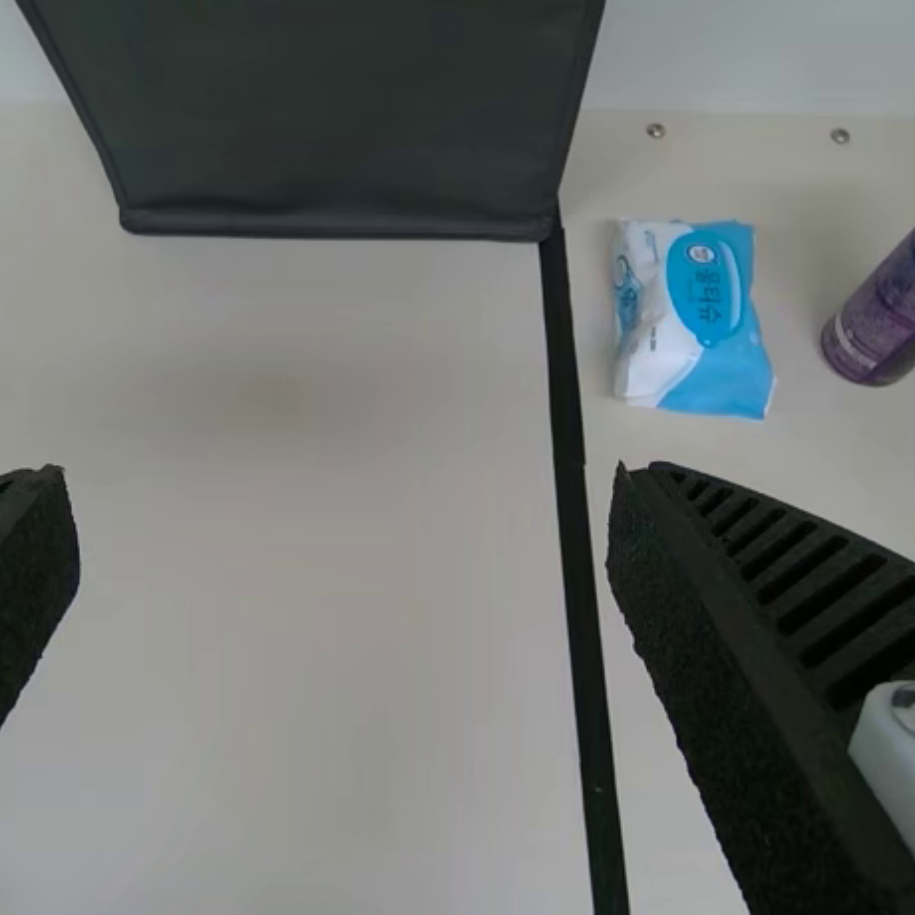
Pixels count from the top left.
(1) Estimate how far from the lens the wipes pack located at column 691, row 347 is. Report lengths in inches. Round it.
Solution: 18 in.
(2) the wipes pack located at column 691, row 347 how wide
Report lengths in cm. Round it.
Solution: Around 8 cm across.
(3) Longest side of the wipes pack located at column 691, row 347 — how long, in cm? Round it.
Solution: That's around 12 cm.
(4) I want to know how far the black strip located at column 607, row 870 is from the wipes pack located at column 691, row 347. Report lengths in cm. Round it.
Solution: About 28 cm apart.
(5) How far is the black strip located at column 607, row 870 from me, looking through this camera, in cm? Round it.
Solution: 38 cm from the camera.
